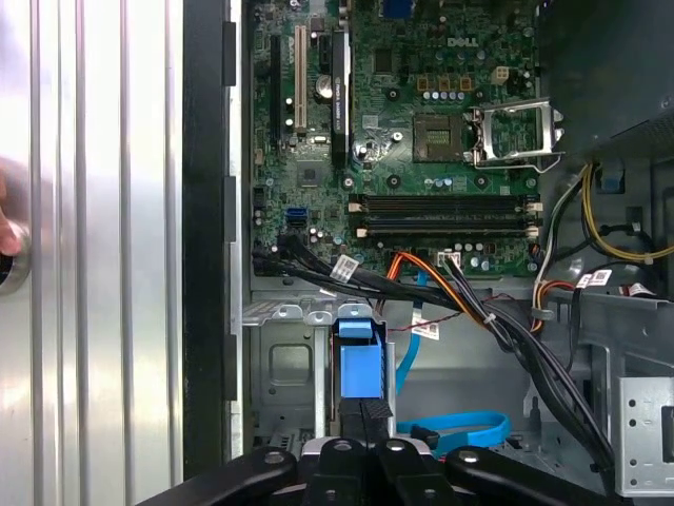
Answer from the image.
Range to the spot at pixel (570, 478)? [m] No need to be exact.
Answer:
0.32 m
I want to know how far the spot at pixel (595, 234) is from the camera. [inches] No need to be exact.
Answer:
13 in
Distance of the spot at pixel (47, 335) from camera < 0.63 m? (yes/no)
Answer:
yes
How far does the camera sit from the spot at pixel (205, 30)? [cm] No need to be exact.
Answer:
20 cm
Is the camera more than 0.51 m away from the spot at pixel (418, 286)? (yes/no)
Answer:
no
